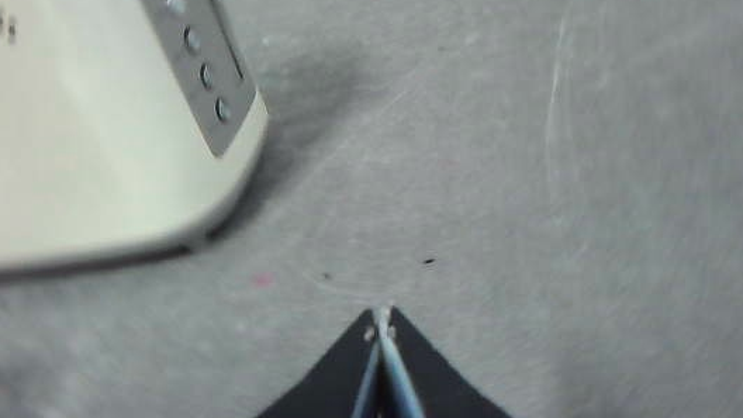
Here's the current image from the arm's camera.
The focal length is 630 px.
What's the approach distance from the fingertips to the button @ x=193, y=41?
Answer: It's 24.1 centimeters.
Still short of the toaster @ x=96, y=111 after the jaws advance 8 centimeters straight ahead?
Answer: Yes.
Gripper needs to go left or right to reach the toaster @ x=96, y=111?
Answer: The toaster @ x=96, y=111? left.
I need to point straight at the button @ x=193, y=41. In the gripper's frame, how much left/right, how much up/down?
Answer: You'd move 10.0 centimeters to the left and 3.0 centimeters up.
